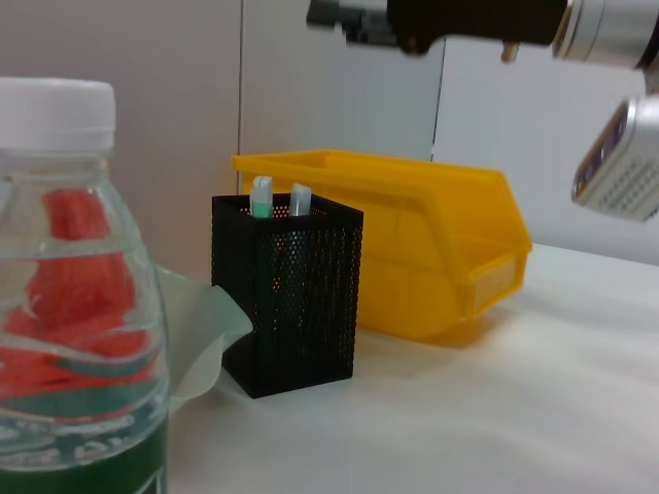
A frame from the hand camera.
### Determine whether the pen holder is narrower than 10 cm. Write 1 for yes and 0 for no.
1

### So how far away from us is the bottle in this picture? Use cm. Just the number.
16.1

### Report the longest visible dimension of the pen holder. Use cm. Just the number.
13.2

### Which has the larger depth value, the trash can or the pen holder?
trash can

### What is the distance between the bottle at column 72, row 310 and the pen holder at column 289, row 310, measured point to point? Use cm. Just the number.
21.1

